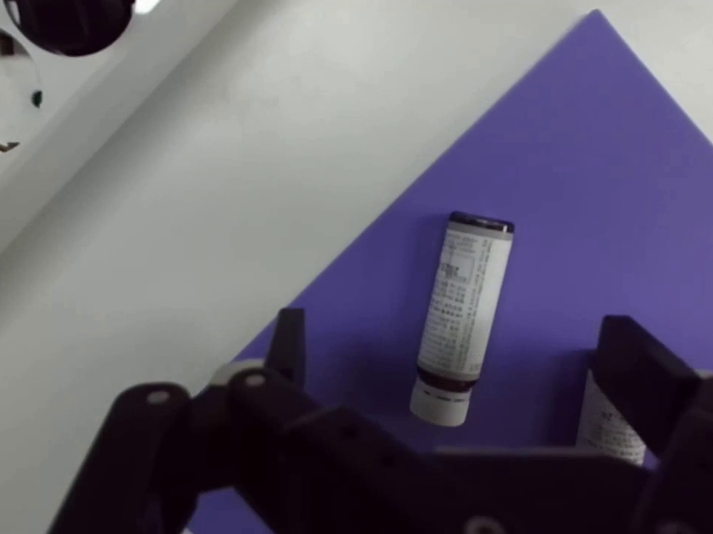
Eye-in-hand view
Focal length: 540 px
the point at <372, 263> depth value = 0.21m
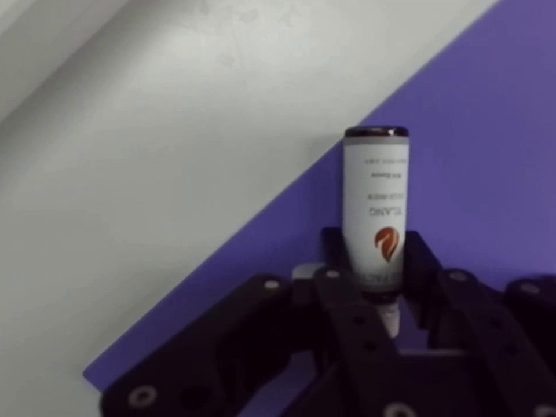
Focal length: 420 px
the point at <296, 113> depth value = 0.17m
